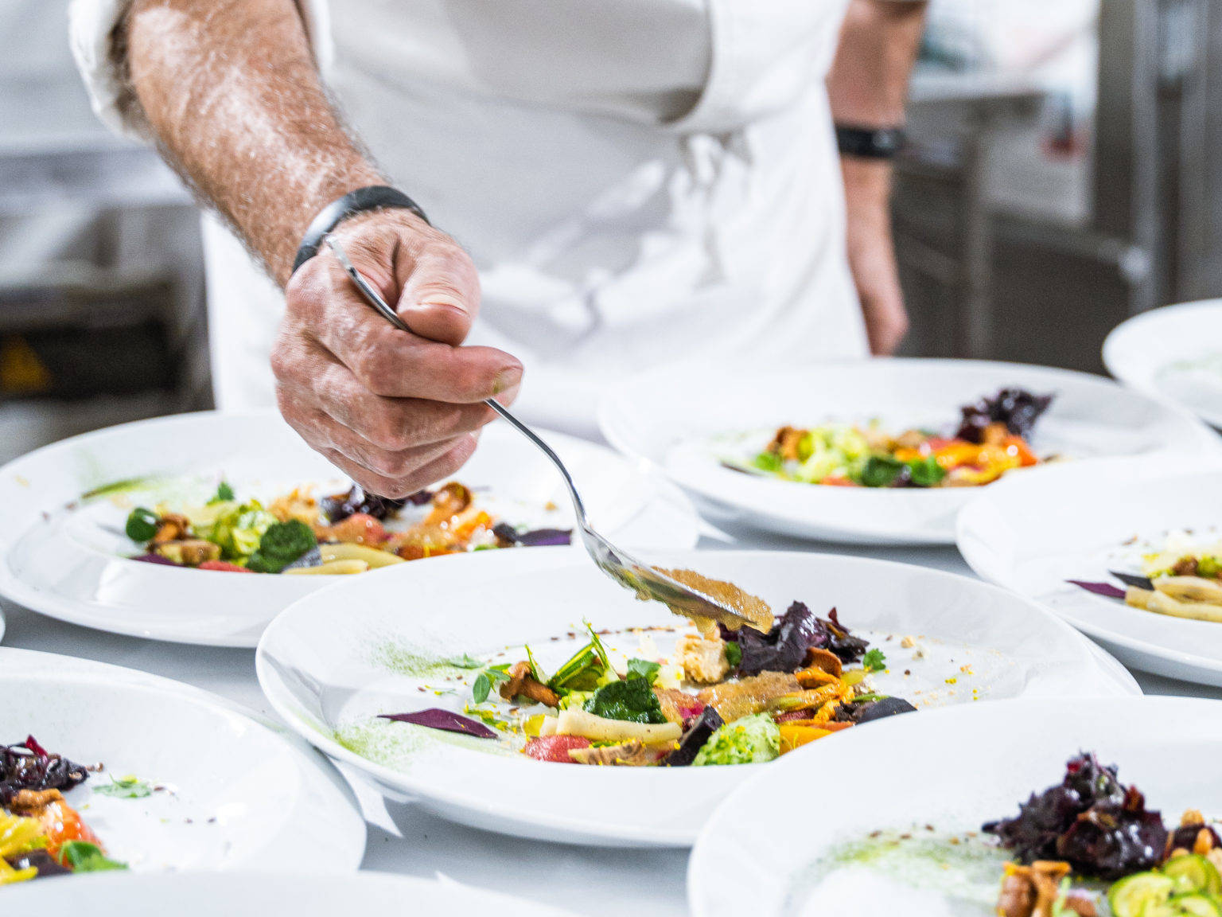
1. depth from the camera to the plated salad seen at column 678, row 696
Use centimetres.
~71.4cm
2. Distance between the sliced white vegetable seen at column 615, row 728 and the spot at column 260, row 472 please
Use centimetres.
~36.0cm
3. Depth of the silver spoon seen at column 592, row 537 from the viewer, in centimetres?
~76.8cm
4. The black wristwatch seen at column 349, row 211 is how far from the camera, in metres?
~0.796m
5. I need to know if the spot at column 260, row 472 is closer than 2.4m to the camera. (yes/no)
Yes
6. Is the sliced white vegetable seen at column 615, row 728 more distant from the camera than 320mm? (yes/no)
Yes
